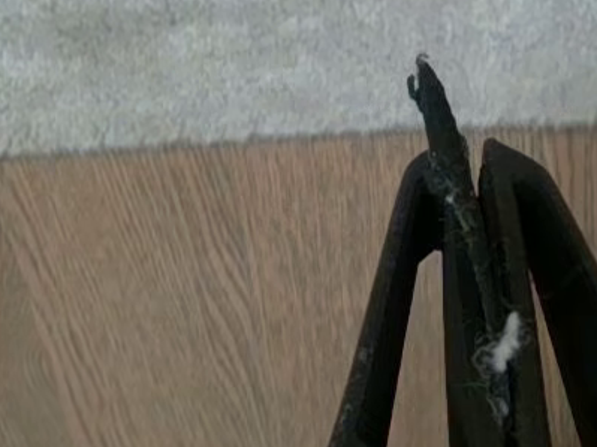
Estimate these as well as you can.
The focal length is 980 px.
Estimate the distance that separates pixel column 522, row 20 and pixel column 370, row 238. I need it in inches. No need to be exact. Just about 6 inches.
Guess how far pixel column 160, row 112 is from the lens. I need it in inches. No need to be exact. About 20 inches from the camera.
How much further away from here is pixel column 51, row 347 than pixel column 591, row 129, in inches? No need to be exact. Pixel column 51, row 347 is farther by 5 inches.
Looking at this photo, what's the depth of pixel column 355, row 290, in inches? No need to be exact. That's 22 inches.
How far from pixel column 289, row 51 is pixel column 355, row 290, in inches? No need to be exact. I'd say 6 inches.
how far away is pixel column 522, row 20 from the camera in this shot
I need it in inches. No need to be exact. About 18 inches from the camera.
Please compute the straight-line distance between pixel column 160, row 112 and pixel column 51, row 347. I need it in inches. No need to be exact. Estimated: 7 inches.
